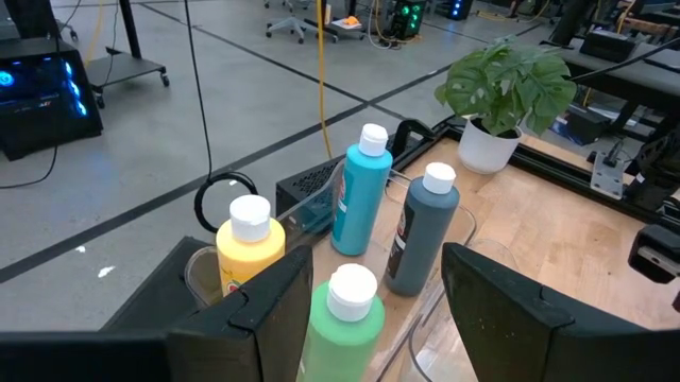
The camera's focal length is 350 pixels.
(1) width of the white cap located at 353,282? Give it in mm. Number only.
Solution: 26
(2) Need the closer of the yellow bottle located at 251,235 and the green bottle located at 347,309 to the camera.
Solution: green bottle
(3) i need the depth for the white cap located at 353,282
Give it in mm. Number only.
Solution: 196
